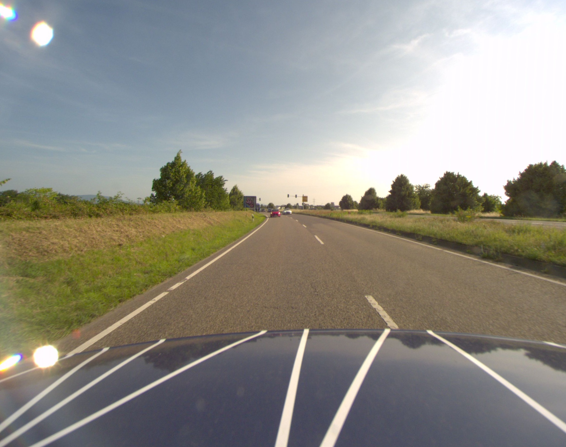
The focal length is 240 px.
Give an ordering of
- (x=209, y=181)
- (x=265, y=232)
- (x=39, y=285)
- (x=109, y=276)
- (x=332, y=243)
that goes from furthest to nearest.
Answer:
1. (x=209, y=181)
2. (x=265, y=232)
3. (x=332, y=243)
4. (x=109, y=276)
5. (x=39, y=285)

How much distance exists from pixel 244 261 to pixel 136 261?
2.92 metres

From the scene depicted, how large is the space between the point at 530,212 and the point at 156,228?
33258 millimetres

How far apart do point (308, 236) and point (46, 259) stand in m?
10.3

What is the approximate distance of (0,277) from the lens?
4381 mm

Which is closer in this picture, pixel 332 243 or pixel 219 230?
pixel 332 243

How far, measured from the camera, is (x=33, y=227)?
22.4 feet

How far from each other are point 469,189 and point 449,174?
4.57 metres

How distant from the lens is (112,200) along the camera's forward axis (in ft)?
39.0

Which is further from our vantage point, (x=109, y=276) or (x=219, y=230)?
(x=219, y=230)

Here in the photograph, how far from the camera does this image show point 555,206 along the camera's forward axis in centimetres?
2121

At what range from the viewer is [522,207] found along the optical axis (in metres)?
23.7

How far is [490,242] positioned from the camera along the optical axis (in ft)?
22.8

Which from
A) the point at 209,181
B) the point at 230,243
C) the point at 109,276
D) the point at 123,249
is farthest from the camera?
the point at 209,181

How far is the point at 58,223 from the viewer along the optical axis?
8.97 m

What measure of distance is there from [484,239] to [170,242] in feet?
36.6

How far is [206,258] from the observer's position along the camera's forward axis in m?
8.44

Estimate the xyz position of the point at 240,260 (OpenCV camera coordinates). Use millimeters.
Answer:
(-1371, 1214, 8198)

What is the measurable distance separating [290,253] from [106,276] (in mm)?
5234

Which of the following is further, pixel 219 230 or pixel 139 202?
pixel 219 230

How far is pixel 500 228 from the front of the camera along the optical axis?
9.62 metres

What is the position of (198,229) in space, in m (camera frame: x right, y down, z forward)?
(-4.24, 0.26, 12.75)

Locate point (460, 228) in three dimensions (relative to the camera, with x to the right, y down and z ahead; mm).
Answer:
(8167, 233, 10247)
